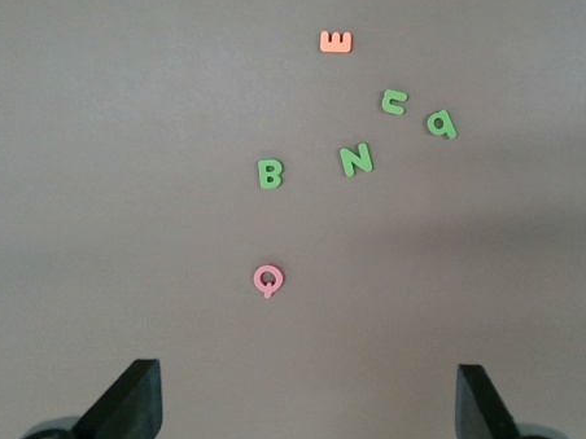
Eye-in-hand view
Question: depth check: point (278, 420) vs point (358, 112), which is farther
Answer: point (278, 420)

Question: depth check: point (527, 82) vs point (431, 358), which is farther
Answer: point (431, 358)

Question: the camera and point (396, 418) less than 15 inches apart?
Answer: no

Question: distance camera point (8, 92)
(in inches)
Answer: 22.6 inches

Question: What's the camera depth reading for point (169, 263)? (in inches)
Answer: 23.5 inches

